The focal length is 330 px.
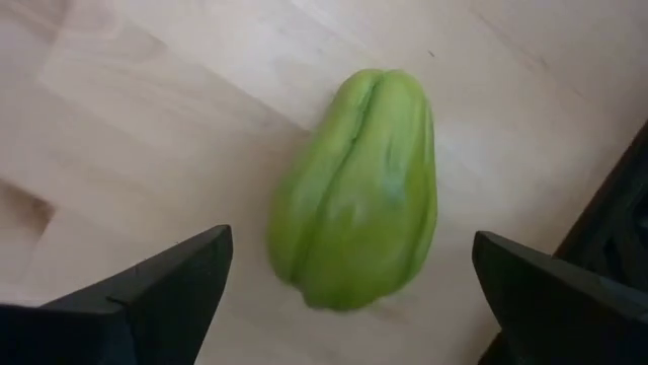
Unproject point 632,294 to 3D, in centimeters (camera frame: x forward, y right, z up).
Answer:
(6.6, 6.2, -2.3)

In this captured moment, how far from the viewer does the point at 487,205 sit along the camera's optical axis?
184mm

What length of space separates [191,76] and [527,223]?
19.8 centimetres

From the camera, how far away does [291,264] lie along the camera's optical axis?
12.5cm

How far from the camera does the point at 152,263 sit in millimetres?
75

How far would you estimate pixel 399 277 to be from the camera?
12.7 centimetres

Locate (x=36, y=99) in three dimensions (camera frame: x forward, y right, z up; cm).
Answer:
(15.4, -13.7, 4.0)

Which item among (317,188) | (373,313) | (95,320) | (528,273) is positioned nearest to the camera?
(95,320)

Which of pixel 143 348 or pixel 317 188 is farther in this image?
pixel 317 188

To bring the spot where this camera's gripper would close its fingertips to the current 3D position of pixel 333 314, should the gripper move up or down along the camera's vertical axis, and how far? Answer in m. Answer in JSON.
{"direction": "down", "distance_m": 0.056}

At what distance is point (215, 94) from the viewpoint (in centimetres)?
16.1

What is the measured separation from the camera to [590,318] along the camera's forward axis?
6.6cm

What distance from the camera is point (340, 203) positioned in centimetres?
12.3

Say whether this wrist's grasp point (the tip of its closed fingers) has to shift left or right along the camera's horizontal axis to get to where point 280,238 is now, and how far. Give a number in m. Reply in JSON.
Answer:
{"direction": "left", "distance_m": 0.028}

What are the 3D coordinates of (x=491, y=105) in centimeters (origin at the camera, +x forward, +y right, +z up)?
(17.5, 8.7, 4.1)

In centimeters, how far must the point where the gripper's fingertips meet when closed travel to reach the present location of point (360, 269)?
1.8

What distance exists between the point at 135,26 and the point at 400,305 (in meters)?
0.20

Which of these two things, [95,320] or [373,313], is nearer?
[95,320]

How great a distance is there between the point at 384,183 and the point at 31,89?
0.17 metres

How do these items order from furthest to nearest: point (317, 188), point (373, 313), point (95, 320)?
point (373, 313) > point (317, 188) > point (95, 320)

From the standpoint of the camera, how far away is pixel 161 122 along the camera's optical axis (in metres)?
0.16

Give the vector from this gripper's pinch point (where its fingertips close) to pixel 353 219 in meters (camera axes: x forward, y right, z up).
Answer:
(0.013, -0.001, 0.005)

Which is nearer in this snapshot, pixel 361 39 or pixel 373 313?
pixel 361 39

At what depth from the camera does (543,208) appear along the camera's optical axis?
7.40 inches

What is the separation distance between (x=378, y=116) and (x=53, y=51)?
15.3 centimetres

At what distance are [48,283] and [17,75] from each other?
0.10 metres

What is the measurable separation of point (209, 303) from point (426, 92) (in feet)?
0.46
